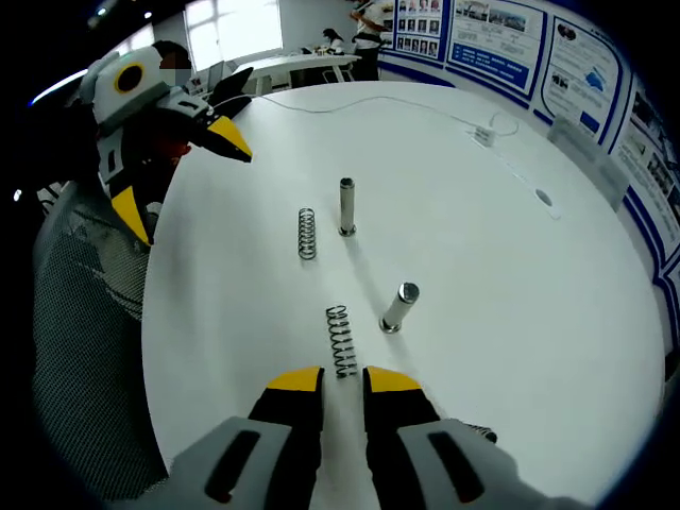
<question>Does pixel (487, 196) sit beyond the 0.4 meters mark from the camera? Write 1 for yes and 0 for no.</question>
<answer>0</answer>
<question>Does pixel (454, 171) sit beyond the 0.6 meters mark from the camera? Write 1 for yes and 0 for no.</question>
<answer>0</answer>
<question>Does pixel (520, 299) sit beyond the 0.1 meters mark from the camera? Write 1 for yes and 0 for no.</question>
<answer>1</answer>
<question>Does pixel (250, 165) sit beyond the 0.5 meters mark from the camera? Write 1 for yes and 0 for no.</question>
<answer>0</answer>
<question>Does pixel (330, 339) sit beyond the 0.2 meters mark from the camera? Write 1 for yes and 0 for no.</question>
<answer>0</answer>
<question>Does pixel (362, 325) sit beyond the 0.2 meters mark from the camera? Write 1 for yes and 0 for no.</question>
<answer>0</answer>
